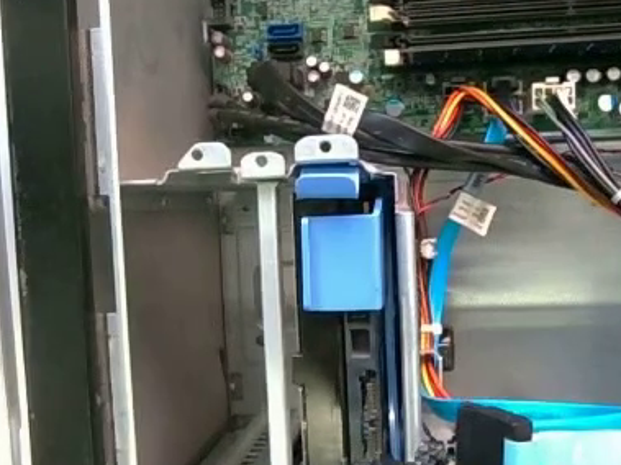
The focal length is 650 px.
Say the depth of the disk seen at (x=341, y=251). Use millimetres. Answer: 178
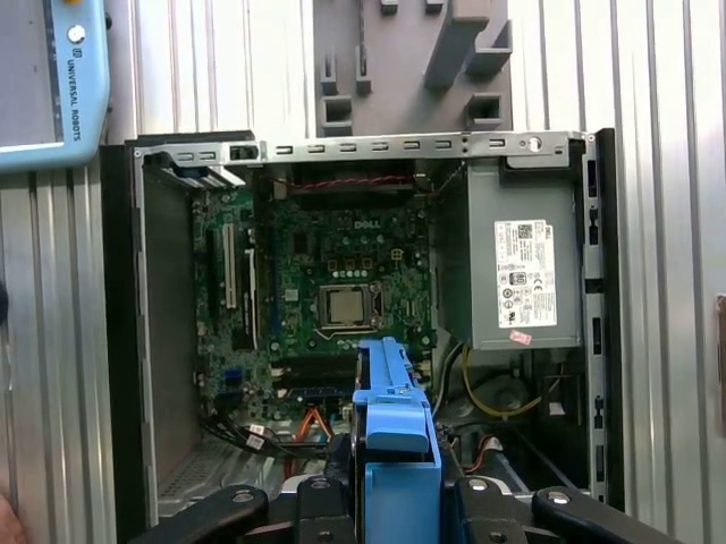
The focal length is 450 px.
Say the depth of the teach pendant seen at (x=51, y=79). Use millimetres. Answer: 441
